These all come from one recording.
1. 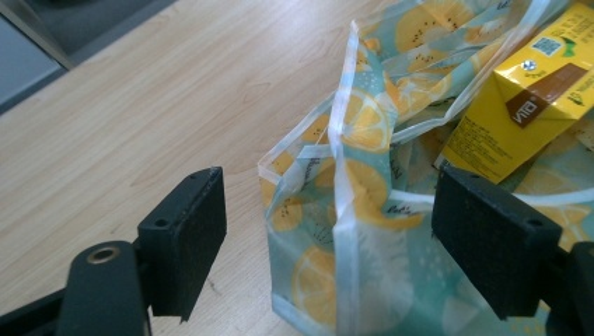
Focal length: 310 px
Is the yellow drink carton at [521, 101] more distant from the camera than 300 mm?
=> No
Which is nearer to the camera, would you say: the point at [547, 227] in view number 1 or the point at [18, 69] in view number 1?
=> That would be the point at [547, 227] in view number 1.
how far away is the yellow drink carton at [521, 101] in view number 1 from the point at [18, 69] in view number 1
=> Around 1446 mm, point to point.
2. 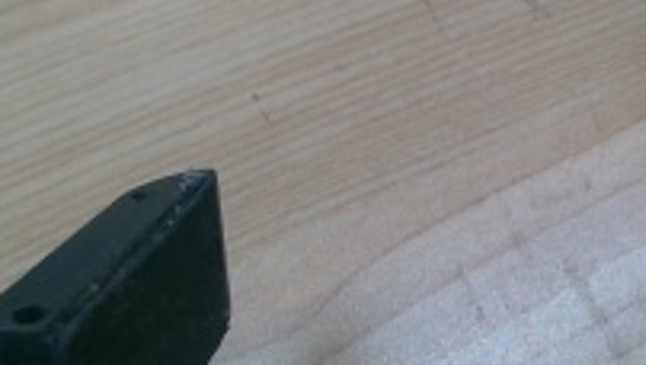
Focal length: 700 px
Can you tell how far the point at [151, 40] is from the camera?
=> Its depth is about 169 mm.
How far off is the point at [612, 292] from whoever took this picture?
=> Close to 119 mm.
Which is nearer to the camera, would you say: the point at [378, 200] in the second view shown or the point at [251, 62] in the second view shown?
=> Pretty sure it's the point at [378, 200] in the second view shown.
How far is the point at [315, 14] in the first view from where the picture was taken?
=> Looks like 326 mm.
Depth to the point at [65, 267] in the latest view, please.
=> It's about 75 mm away.
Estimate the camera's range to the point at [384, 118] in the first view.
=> 161 mm from the camera.
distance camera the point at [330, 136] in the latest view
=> Roughly 147 mm from the viewpoint.
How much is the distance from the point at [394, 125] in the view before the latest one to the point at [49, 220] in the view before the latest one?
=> About 295 mm apart.
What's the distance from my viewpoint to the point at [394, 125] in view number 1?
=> Maybe 163 mm.
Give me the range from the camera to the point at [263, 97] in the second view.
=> It's about 155 mm away.
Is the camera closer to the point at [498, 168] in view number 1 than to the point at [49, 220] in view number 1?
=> Yes
